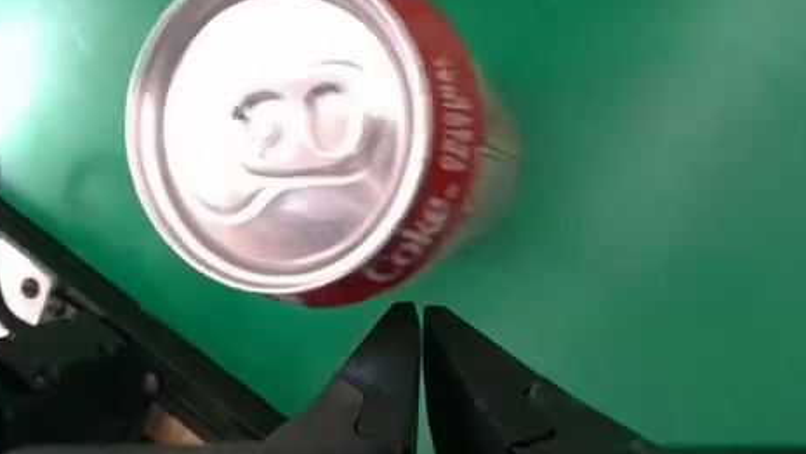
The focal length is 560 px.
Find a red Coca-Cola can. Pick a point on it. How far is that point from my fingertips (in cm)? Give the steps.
Where the fingertips would meet: at (420, 327), depth ≈ 11.0 cm
Red Coca-Cola can: at (325, 146), depth ≈ 8.9 cm
Forward = object depth − fingertip depth = 8.9 − 11.0 = -2.1 cm
Right of the fingertips ≈ -1.7 cm
Down from the fingertips ≈ -3.2 cm
Distance = √(forward² + right² + down²) = √((-2.1)² + (-1.7)² + (-3.2)²) = 4.2 cm
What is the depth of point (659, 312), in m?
0.188
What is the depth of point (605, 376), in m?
0.196
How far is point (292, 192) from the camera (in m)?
0.091
